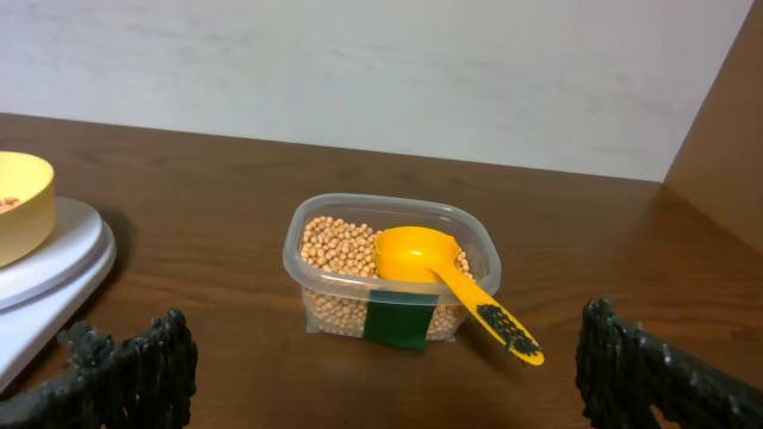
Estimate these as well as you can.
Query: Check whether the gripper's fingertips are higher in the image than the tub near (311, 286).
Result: no
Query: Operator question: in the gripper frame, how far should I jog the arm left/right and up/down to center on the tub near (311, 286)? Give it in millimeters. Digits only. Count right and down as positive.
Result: (-44, 77)
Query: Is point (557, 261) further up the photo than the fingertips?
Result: yes
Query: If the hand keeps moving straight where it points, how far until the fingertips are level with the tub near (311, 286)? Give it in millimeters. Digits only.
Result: 137
